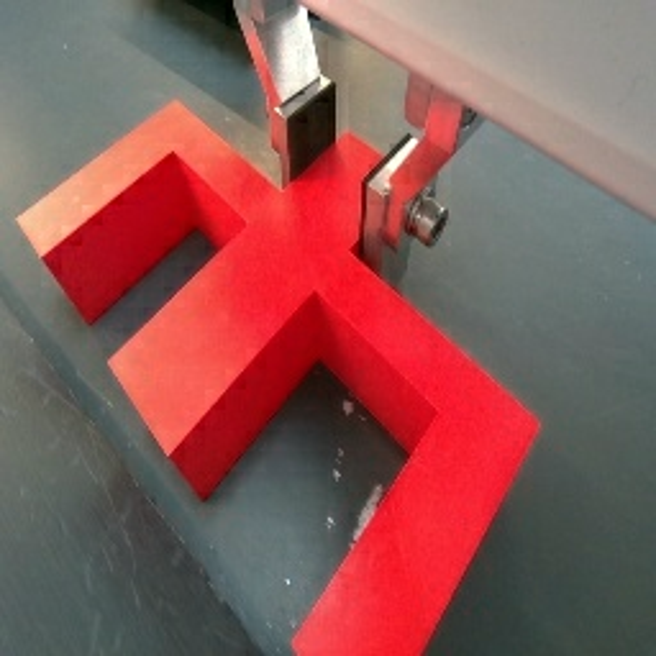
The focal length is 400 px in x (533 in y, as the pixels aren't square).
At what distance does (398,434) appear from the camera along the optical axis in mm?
128

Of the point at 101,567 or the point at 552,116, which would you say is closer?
the point at 552,116

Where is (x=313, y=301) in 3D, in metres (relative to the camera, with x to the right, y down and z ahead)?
(-0.002, -0.006, 0.129)

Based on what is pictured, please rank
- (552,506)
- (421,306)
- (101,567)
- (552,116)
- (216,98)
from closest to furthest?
(552,116)
(101,567)
(552,506)
(421,306)
(216,98)

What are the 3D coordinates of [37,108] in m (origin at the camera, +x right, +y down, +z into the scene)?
(-0.154, -0.089, 0.215)

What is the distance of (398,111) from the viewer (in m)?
0.200

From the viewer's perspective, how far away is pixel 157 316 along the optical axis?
4.94 inches

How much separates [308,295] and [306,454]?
3.8cm

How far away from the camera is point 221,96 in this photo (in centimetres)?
21.2

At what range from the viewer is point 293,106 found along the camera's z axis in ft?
0.452

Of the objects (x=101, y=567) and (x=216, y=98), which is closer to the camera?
(x=101, y=567)

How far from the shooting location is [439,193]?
174 mm

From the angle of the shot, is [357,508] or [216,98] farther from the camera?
[216,98]

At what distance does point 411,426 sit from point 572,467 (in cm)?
5.1

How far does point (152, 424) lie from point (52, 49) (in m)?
0.227

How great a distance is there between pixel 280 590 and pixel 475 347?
0.088 metres

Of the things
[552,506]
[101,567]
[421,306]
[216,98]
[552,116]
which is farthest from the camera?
[216,98]

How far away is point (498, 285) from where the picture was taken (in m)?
0.152

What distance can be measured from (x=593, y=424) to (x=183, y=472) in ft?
0.422

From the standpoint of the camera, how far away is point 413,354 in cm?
11.5

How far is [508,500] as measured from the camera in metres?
0.119

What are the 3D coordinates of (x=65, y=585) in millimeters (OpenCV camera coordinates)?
(-58, 44, 90)

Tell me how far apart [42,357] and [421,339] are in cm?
12.6
